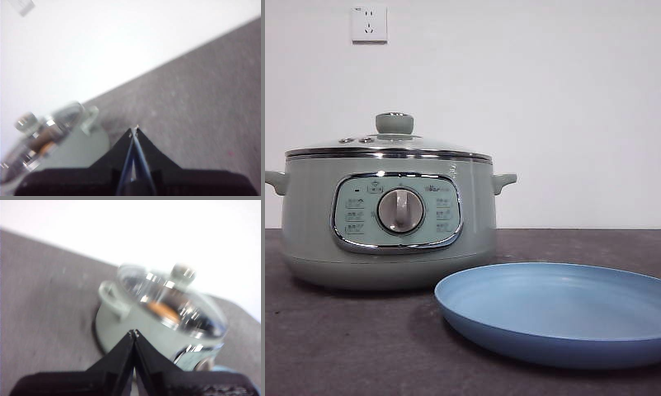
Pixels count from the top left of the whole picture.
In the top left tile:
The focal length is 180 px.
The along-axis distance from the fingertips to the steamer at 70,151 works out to 0.185 m.
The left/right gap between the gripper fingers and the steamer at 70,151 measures 0.125 m to the left.
